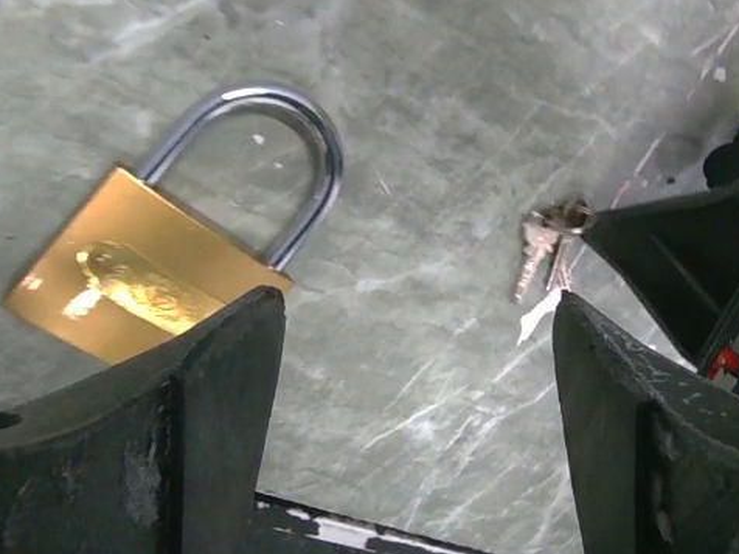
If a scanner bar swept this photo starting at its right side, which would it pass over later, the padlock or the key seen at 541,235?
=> the padlock
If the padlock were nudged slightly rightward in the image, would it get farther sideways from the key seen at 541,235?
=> no
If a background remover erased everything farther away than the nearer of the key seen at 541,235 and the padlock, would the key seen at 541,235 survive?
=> no
